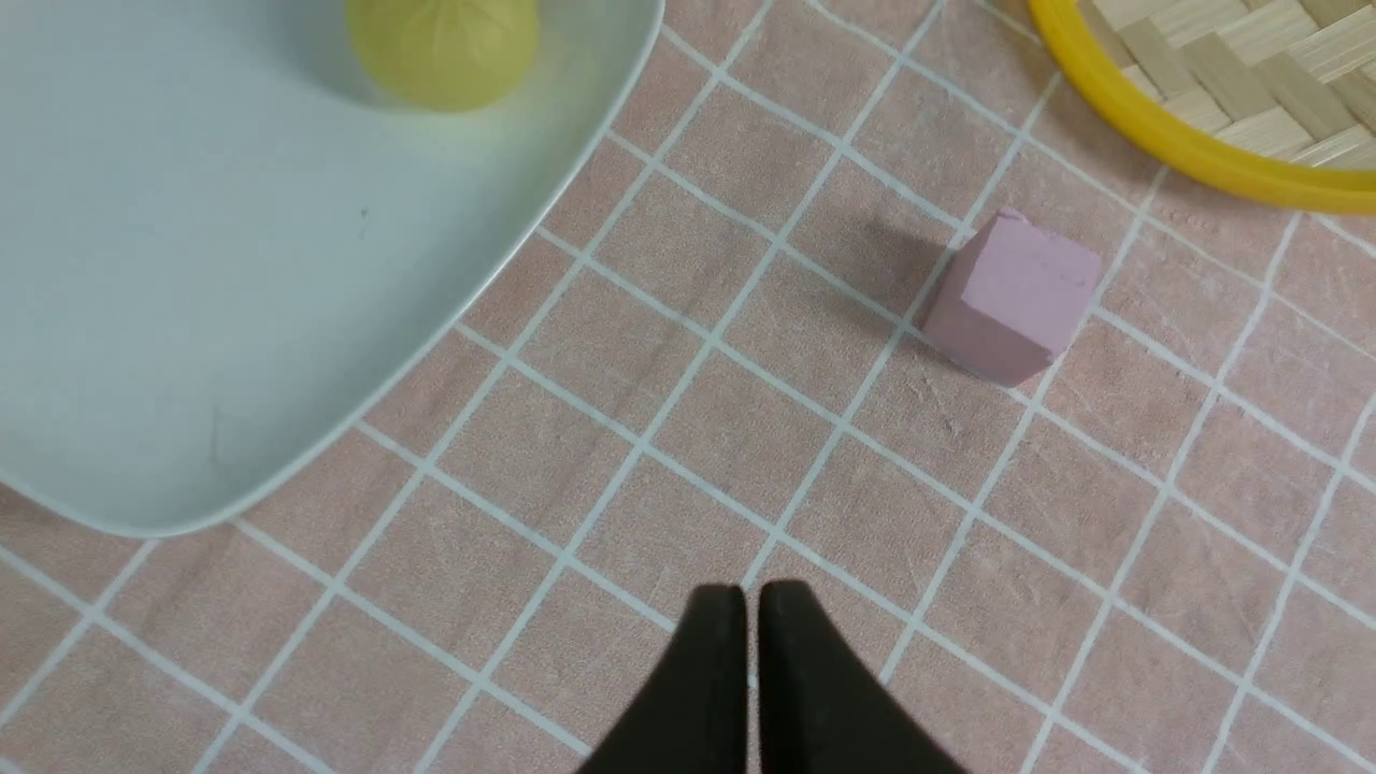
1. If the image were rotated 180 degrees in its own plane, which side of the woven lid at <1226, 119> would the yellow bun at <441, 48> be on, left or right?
right
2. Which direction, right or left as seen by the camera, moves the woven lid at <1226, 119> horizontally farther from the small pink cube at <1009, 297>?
right
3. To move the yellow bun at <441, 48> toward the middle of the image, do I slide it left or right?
right
